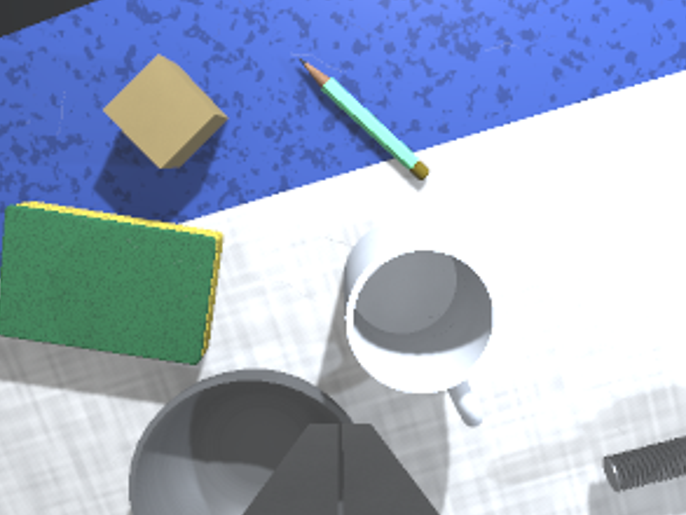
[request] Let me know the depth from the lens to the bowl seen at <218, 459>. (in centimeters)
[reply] The depth is 35.7 cm.
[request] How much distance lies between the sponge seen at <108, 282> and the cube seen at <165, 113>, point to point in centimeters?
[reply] About 9.0 cm apart.
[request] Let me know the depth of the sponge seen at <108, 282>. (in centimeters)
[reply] Approximately 31.6 cm.
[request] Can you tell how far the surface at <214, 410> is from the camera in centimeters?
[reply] It's 34.9 cm away.
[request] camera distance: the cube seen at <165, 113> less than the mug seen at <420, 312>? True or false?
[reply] True
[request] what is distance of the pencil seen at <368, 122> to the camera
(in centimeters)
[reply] I'd say 32.4 cm.
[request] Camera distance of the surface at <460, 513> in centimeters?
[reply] The camera is 36.9 cm from the surface at <460, 513>.
